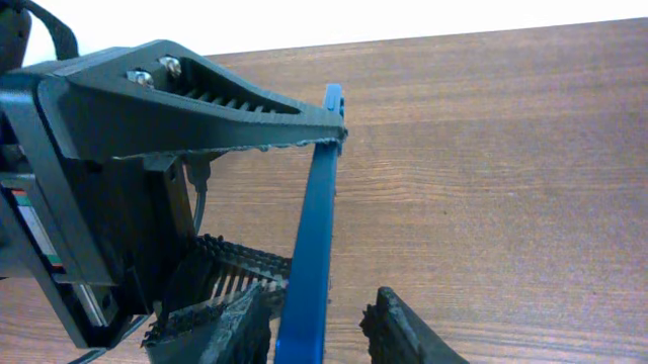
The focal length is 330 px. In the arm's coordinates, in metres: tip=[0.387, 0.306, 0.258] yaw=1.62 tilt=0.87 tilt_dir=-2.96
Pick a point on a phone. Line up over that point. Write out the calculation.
Phone: at (314, 233)
Going straight down, the gripper lands at: (320, 301)
Error right in the image ≈ 0.000 m
Error up in the image ≈ 0.017 m
Image right, in the arm's axes = (cos(yaw), sin(yaw)) = (cos(1.62), sin(1.62)) = (-0.049, 0.999)
Image up, in the arm's axes = (-sin(yaw), cos(yaw)) = (-0.999, -0.049)
Move = error right × image right + error up × image up = 0.000 × (-0.049, 0.999) + 0.017 × (-0.999, -0.049) = (-0.017, -0.001) m
Goal = tip + move = (0.387, 0.306) + (-0.017, -0.001) = (0.370, 0.305) m
Length of the move = √((-0.017)² + (-0.001)²) = 0.017 m
Lined up to begin with (within 0.02 m)? 0.017 < 0.02, so yes
